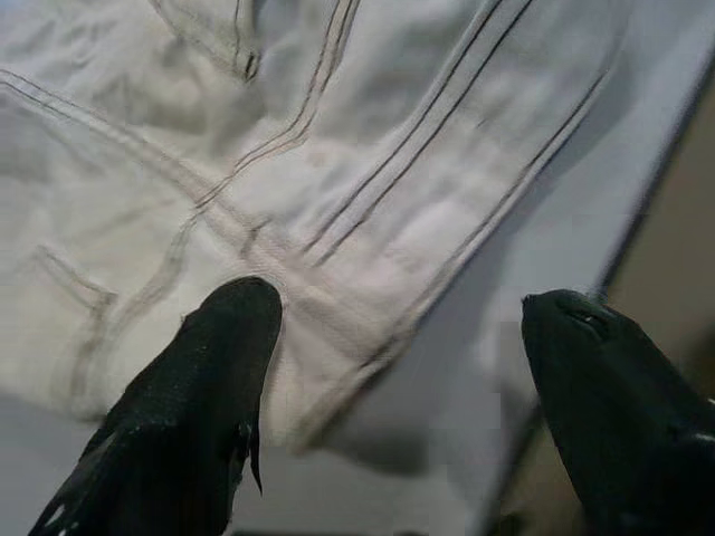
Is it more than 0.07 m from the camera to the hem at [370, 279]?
Yes.

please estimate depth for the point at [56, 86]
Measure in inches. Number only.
9.8

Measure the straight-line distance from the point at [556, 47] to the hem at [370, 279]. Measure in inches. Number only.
2.9

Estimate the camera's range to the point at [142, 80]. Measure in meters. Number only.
0.197

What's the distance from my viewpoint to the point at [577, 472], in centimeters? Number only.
7.7

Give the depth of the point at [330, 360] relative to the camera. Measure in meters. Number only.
0.128

